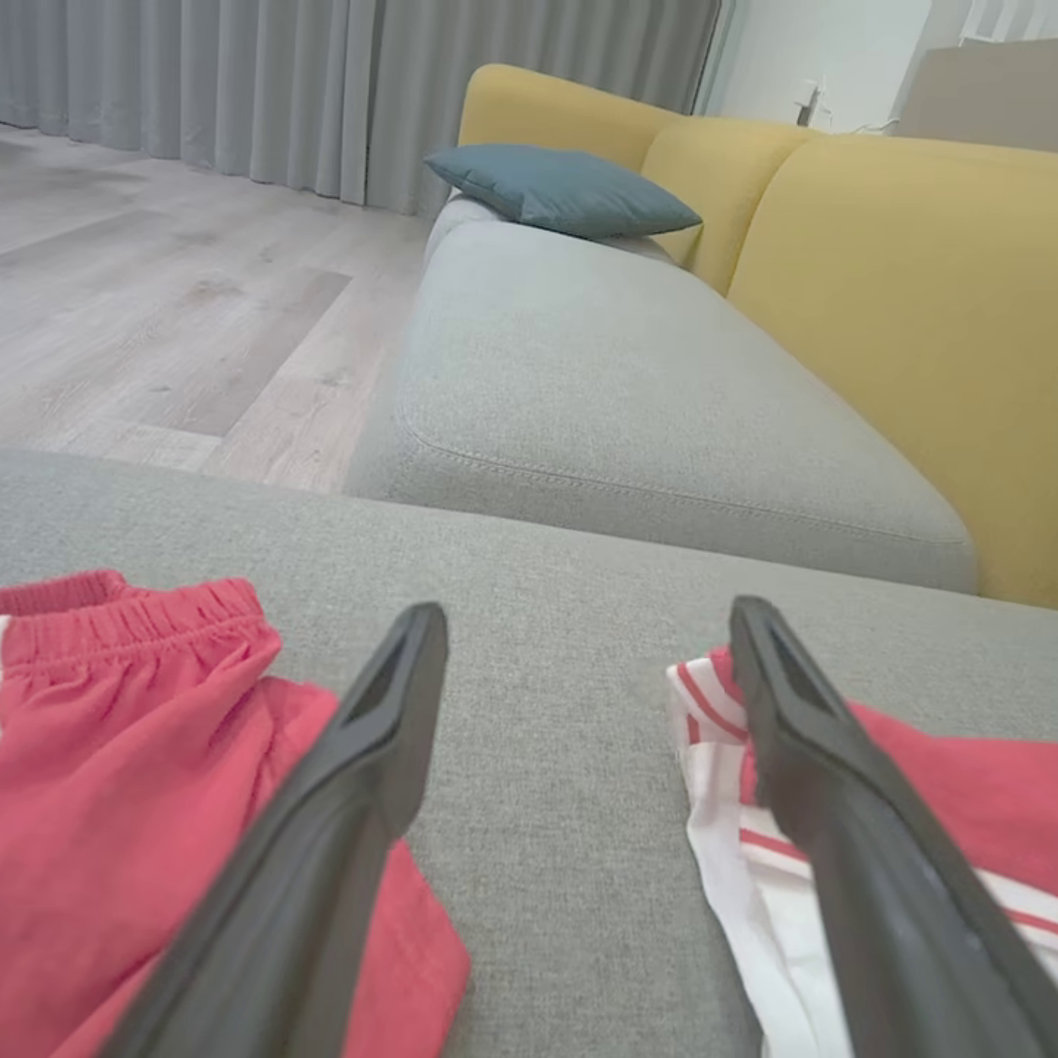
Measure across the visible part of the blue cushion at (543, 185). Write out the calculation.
Actual size ≈ 65.7 cm
Edge pixels: (425, 158), (701, 222)
Apparent size = sqrt((701 - 425)^2 + (222 - 158)^2) = 283 px
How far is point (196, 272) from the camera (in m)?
1.815
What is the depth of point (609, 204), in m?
1.520
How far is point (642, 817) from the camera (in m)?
0.221
